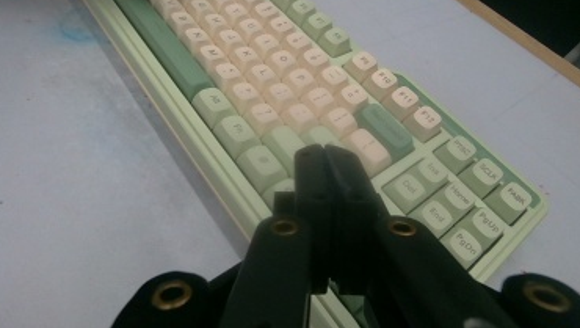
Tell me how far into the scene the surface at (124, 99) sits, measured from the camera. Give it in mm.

About 212 millimeters

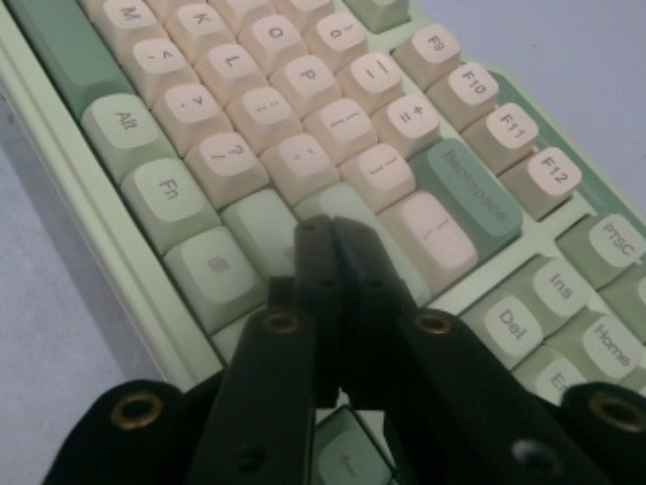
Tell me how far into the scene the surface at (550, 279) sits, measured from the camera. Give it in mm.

About 123 millimeters

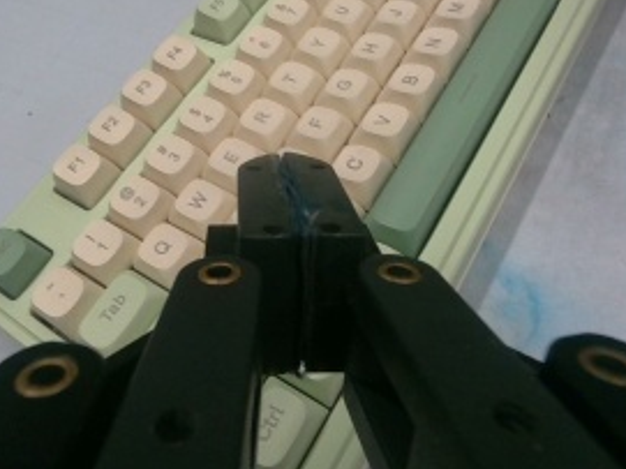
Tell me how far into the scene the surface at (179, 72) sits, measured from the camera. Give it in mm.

About 181 millimeters

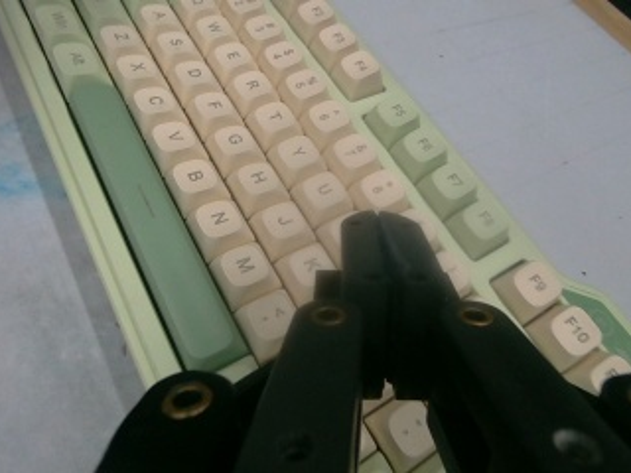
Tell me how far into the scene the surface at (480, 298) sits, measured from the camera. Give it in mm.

About 140 millimeters

